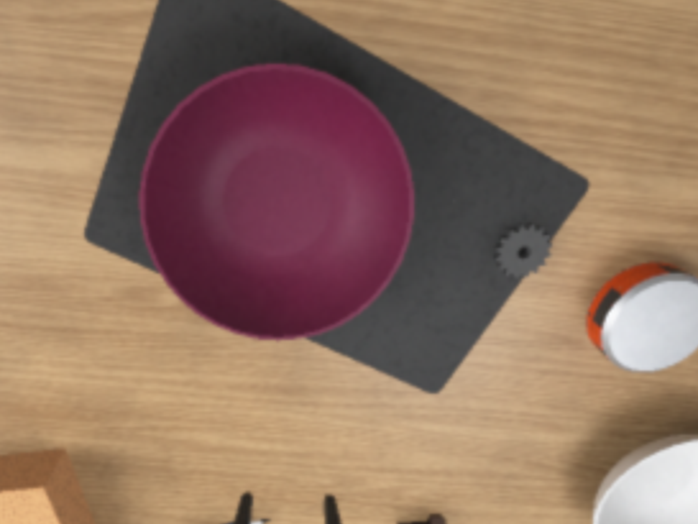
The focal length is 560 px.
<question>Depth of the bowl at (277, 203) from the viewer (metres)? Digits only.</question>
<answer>0.43</answer>
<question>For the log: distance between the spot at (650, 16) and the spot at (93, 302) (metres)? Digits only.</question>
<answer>0.44</answer>
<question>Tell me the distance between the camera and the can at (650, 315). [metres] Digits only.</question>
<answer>0.46</answer>
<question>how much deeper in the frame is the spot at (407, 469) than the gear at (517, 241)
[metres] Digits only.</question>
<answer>0.07</answer>
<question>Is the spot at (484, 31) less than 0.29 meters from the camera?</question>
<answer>No</answer>
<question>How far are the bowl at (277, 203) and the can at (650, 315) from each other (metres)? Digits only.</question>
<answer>0.30</answer>
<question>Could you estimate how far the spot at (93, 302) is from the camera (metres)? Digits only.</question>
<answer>0.44</answer>
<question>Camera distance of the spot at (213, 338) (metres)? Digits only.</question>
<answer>0.46</answer>
